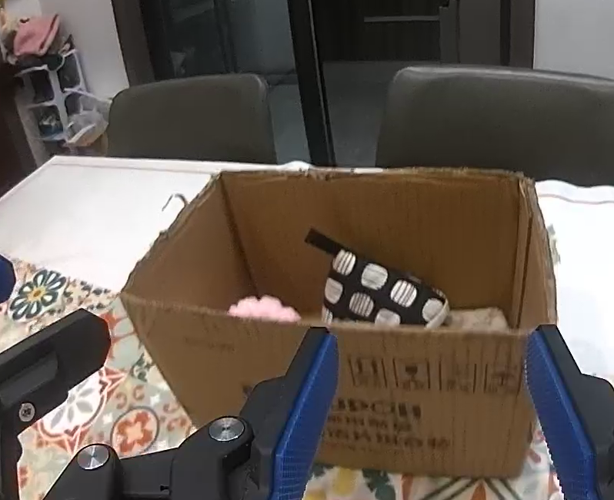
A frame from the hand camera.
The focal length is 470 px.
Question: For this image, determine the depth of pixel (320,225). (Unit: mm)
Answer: Close to 358 mm.

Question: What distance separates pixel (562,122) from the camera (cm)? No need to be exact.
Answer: It's roughly 55 cm from the lens.

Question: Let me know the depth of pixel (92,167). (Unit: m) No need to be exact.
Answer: Somewhere near 0.85 m.

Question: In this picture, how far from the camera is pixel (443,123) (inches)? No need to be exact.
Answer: Depth: 25 in.

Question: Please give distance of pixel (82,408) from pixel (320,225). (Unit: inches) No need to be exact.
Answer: Approximately 11 in.

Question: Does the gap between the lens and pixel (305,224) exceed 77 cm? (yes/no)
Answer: no

